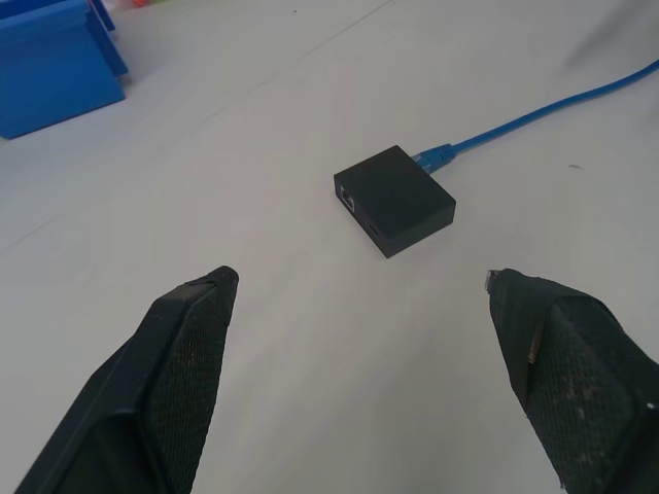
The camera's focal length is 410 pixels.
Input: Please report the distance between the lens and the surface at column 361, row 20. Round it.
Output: 40 centimeters
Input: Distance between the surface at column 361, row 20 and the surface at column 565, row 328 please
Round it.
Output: 41 centimeters
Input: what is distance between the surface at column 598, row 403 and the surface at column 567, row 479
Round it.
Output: 2 centimeters
